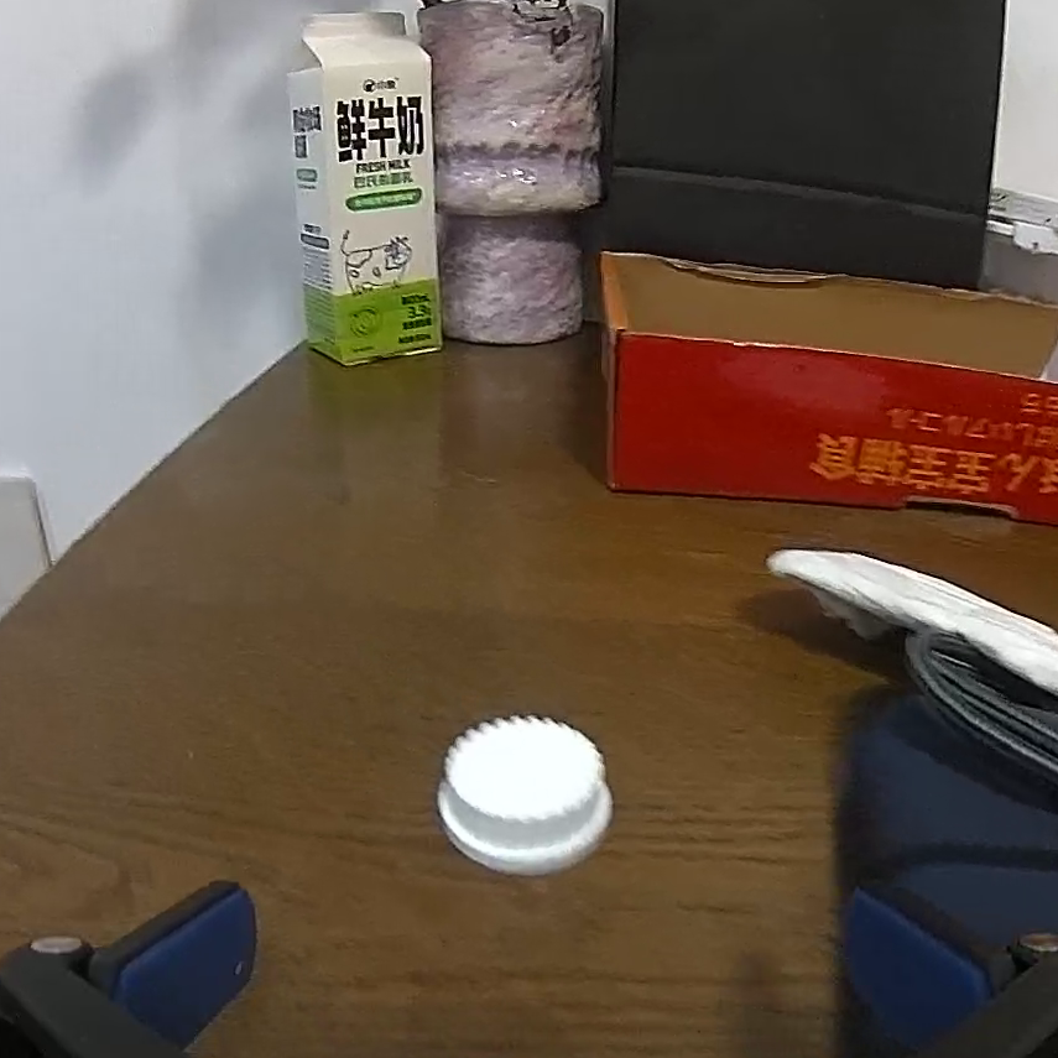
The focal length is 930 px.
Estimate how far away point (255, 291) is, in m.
0.70
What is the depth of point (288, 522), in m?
0.37
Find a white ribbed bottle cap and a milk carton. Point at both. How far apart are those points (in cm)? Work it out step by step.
White ribbed bottle cap: at (525, 799), depth ≈ 21.1 cm
Milk carton: at (359, 95), depth ≈ 47.0 cm
Offset across the image ≈ 38.6 cm
Depth offset = 47.0 − 21.1 = 25.9 cm
Total distance = √(offset across the image² + depth offset²) = √(38.6² + 25.9²) = 46.5 cm
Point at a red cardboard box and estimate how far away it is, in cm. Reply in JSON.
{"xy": [861, 392], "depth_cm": 35.7}
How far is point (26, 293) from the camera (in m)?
0.70
